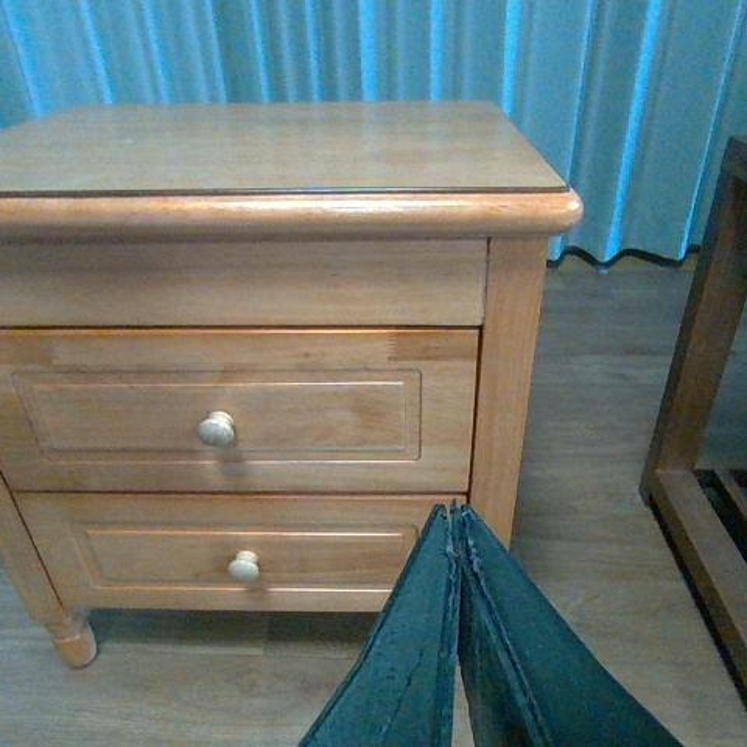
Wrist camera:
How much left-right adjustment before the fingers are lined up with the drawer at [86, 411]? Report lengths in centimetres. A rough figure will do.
23 centimetres to the left.
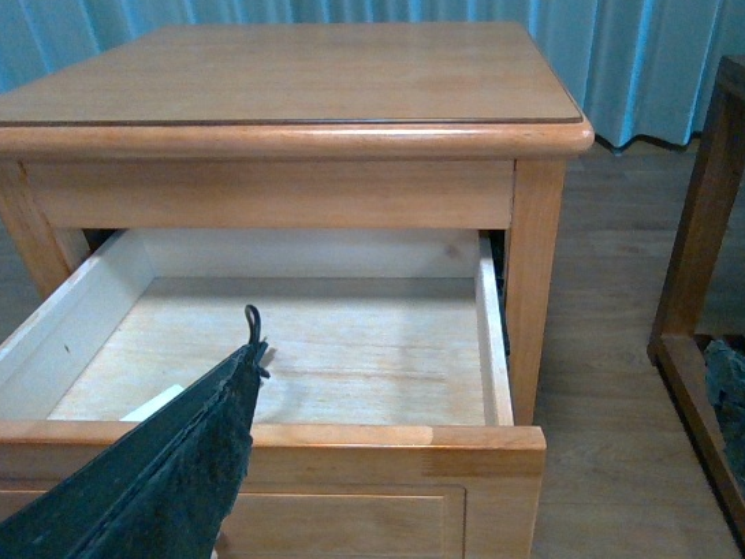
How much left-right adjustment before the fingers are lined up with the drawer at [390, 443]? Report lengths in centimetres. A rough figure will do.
3 centimetres to the left.
